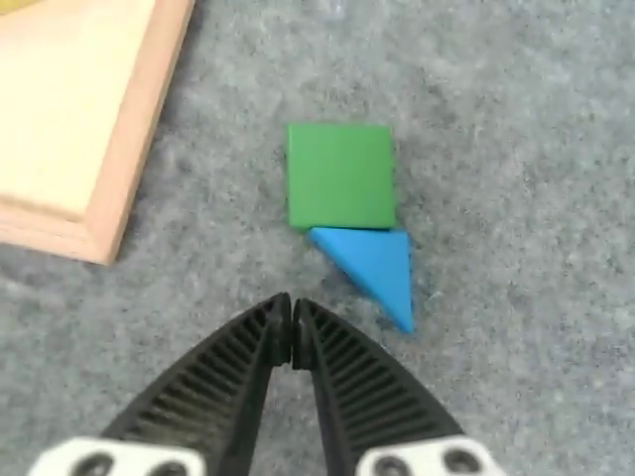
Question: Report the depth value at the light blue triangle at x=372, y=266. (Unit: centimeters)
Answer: 14.9 centimeters.

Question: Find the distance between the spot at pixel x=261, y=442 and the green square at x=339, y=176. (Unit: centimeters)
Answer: 8.9 centimeters.

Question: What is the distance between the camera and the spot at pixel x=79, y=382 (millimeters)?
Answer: 129 millimeters.

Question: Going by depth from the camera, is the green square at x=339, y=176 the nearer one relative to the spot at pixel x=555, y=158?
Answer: Yes.

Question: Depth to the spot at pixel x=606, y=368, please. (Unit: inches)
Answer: 7.2 inches.

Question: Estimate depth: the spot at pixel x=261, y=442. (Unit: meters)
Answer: 0.139 meters.

